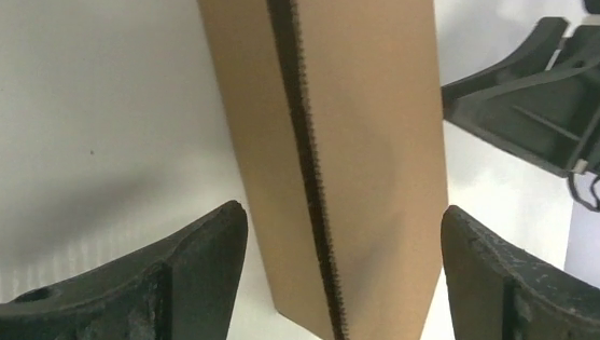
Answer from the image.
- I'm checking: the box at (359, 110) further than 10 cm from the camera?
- Yep
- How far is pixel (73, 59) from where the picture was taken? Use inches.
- 6.3 in
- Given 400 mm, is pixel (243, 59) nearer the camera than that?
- Yep
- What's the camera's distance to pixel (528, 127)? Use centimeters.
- 25.4 cm
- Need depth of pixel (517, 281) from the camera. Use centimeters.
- 8.1 cm
